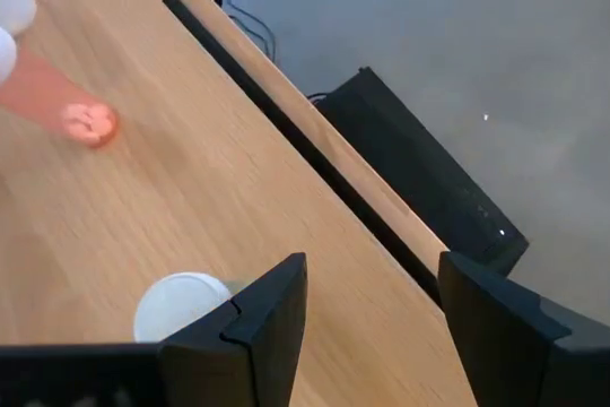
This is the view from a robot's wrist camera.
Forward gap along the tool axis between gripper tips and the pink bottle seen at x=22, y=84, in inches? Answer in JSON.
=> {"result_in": 1.8}
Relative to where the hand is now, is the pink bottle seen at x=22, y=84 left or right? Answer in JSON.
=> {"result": "left"}
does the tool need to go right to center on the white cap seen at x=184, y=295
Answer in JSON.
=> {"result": false}
